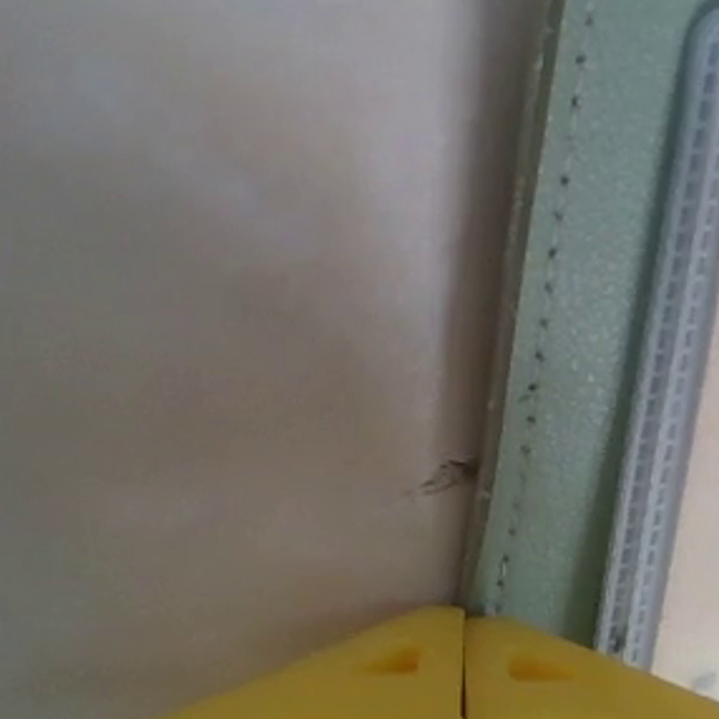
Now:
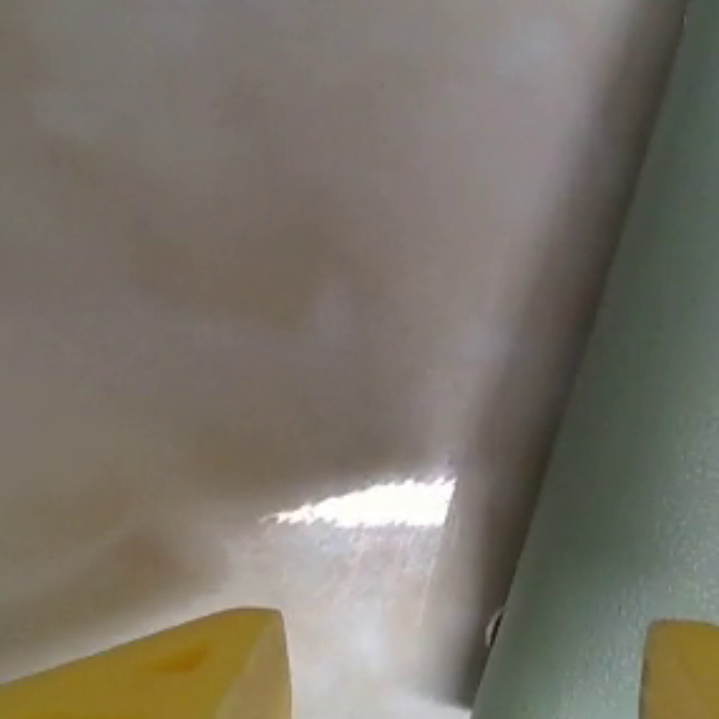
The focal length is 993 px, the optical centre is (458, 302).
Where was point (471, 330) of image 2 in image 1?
[122, 498]
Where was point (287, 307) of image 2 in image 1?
out of view
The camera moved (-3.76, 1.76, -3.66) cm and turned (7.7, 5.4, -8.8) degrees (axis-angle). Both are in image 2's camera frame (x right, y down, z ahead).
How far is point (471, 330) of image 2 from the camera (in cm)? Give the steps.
In image 1: (122, 498)
Lens distortion: small
With the camera's turn undone = (122, 498) rotated by (-7.7, -5.4, 8.8) degrees = (-39, 585)
Parallax in x = -39 - 471 = -510 px
Pixels from centre = -39 - 458 = -497 px
Depth = (focal length * move right - pixels from centre * move ahead) / parallax = (993 * (-3.76) - (-497) * (-3.66)) / (-510) = (-3733.68 - 1819.02) / (-510) = -5552.7 / (-510) = 10.9 cm
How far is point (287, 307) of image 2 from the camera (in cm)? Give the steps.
In image 1: out of view, so can't triangulate
Estimated depth ~ 9.9 cm
